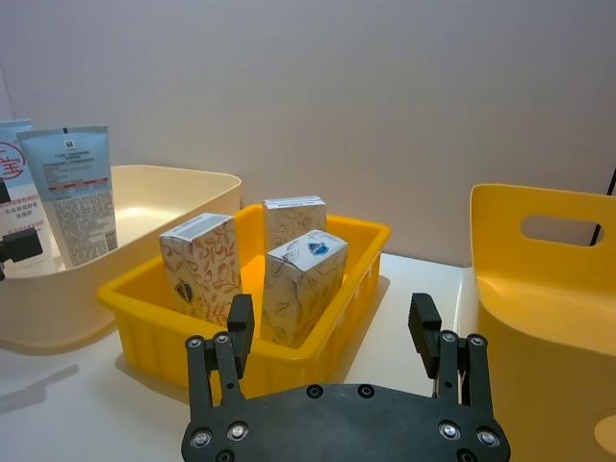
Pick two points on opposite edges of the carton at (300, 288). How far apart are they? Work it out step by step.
Physical size ≈ 5.9 cm
Edge pixels: (264, 285), (336, 291)
Size in pixels = √((336 - 264)² + (291 - 285)²) = 72 px
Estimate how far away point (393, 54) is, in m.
0.43
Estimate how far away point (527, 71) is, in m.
0.39
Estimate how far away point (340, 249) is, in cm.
29.3
